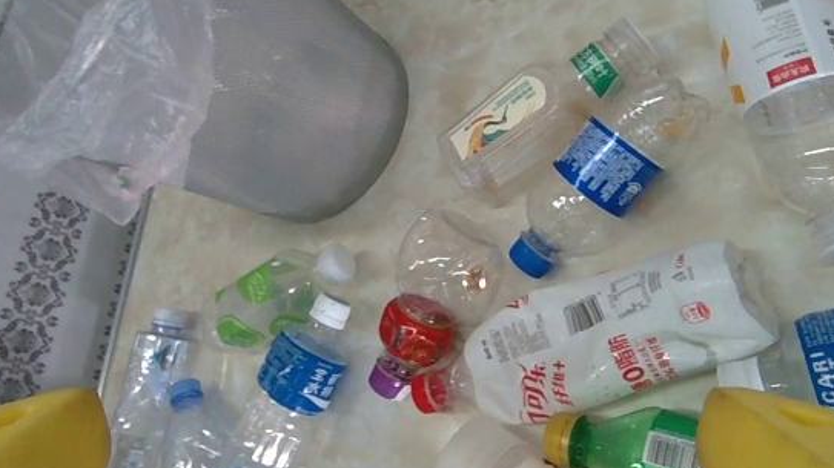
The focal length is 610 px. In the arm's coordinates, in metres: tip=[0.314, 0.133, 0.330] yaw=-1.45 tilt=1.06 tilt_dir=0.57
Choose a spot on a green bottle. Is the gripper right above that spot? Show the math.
Green bottle: pixel (639, 453)
Where the gripper would land: (761, 460)
Offset right in the picture ≈ -0.046 m
Offset up in the picture ≈ 0.004 m
Picture right, in the arm's axes = (cos(yaw), sin(yaw)) = (cos(-1.45), sin(-1.45)) = (0.121, -0.993)
Picture up, in the arm's axes = (-sin(yaw), cos(yaw)) = (0.993, 0.121)
Move = offset right * picture right + offset up * picture up = -0.046 * (0.121, -0.993) + 0.004 * (0.993, 0.121) = (-0.002, 0.046) m
New position = tip + move = (0.314, 0.133) + (-0.002, 0.046) = (0.312, 0.179) m
Length of the move = sqrt((-0.002)^2 + 0.046^2) = 0.046 m
Lined up (within 0.02 m)? 0.046 >= 0.02, so no
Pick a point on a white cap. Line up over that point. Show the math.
White cap: pixel (476, 448)
Where the gripper would land: (761, 460)
Offset right in the picture ≈ -0.148 m
Offset up in the picture ≈ 0.010 m
Picture right, in the arm's axes = (cos(yaw), sin(yaw)) = (cos(-1.45), sin(-1.45)) = (0.121, -0.993)
Picture up, in the arm's axes = (-sin(yaw), cos(yaw)) = (0.993, 0.121)
Move = offset right * picture right + offset up * picture up = -0.148 * (0.121, -0.993) + 0.010 * (0.993, 0.121) = (-0.008, 0.148) m
New position = tip + move = (0.314, 0.133) + (-0.008, 0.148) = (0.306, 0.281) m
Length of the move = sqrt((-0.008)^2 + 0.148^2) = 0.148 m
Lined up before moving (within 0.02 m)? 0.148 >= 0.02, so no
